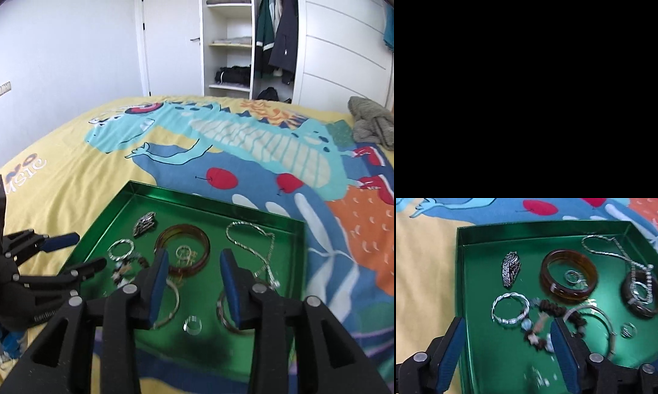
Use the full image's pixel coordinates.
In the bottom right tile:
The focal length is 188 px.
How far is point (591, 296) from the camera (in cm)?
21.5
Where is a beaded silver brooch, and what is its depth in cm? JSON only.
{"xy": [511, 268], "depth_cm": 22.3}
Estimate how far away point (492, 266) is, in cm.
24.1
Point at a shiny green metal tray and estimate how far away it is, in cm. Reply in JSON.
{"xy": [473, 369], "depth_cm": 15.7}
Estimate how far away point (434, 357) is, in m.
0.077
